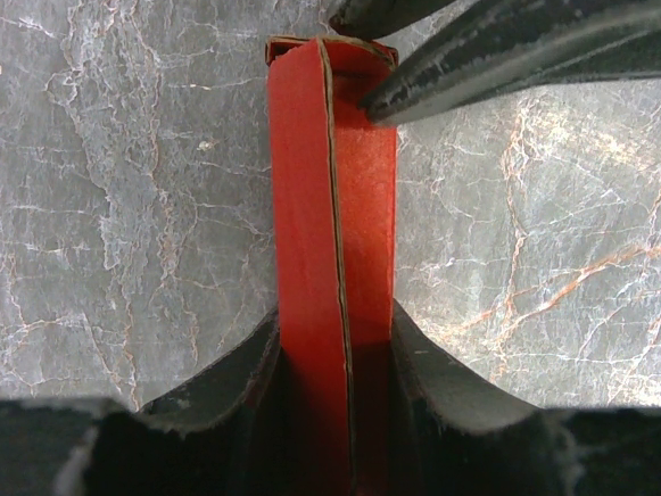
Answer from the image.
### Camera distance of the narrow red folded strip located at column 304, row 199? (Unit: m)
0.092 m.

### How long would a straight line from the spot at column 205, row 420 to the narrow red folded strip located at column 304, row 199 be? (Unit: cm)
4.4 cm.

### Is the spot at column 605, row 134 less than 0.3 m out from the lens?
Yes.

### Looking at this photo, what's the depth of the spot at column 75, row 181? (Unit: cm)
17.9 cm.

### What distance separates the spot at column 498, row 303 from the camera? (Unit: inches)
7.3 in.

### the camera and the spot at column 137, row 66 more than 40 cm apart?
No.

